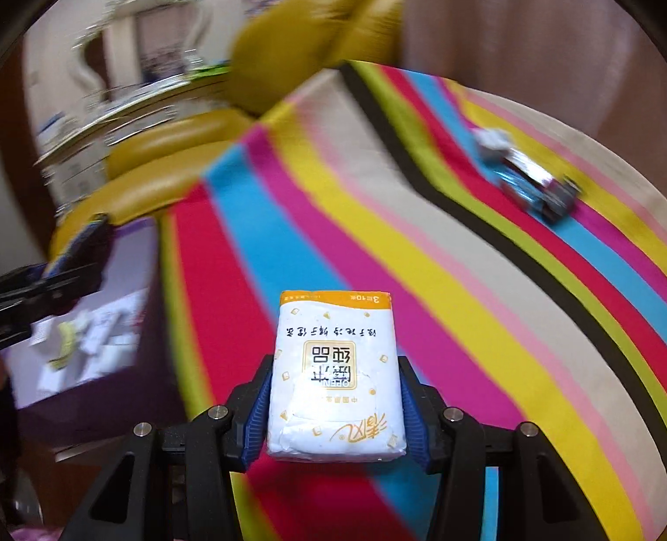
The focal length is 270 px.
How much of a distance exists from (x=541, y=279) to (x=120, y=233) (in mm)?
506

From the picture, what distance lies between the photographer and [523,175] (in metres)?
0.335

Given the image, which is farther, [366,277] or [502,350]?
[366,277]

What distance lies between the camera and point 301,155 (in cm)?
32.7

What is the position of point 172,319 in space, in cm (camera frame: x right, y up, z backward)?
(-13.0, -3.7, -19.0)

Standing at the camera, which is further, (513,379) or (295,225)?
(295,225)

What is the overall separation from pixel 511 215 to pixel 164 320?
403 mm

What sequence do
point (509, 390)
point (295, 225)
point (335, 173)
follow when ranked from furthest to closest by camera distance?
point (335, 173) → point (295, 225) → point (509, 390)

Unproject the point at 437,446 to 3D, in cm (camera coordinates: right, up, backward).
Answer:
(2.9, -5.0, -6.2)

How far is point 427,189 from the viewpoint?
0.322 metres

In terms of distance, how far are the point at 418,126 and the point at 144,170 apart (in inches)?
16.77

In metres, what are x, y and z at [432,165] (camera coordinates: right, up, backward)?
(0.137, 0.148, -0.343)

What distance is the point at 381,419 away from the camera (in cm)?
8.4

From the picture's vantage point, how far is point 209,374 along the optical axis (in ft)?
0.517

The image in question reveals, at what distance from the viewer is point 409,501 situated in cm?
9.9

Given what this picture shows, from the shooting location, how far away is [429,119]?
0.358m

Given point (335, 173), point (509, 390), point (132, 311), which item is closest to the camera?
point (509, 390)

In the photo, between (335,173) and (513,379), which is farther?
(335,173)

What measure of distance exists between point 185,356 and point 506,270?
0.286m

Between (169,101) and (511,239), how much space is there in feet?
3.872

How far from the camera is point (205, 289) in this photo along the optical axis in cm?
21.1

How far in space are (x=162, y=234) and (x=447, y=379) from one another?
1.035 feet

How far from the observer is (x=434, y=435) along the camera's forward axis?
0.066 m
